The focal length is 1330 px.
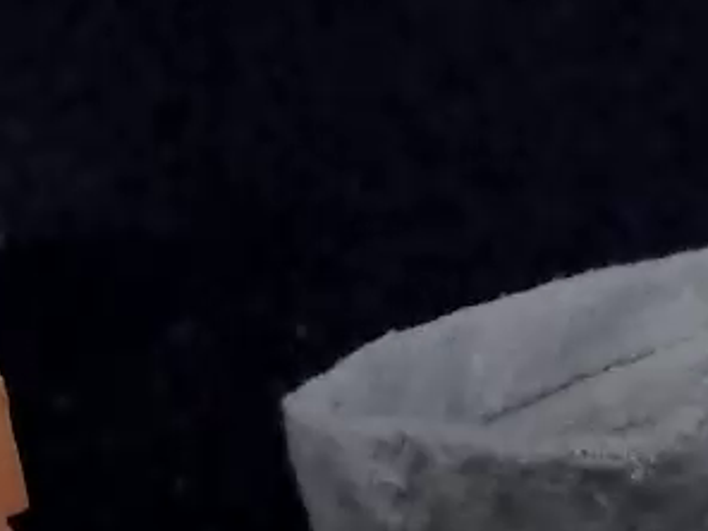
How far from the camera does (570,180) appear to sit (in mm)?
223

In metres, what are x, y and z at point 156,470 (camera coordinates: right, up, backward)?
(-0.032, -0.033, -0.210)

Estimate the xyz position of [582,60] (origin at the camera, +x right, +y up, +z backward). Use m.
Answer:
(0.040, 0.036, -0.228)

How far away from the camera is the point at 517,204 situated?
22.2cm

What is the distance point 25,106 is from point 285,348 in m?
0.064

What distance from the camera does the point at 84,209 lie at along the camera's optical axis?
222 mm

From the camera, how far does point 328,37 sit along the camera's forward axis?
0.754 feet

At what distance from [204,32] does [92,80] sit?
0.022 m

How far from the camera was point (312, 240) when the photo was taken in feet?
0.723

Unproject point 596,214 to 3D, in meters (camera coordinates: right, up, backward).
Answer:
(0.041, 0.009, -0.221)

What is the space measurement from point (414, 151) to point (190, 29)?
0.150 ft

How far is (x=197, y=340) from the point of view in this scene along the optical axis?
0.708 ft

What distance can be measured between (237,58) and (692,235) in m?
0.084

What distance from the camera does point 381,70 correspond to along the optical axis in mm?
228

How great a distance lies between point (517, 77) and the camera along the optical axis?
22.8 centimetres

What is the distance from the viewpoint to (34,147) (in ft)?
0.738
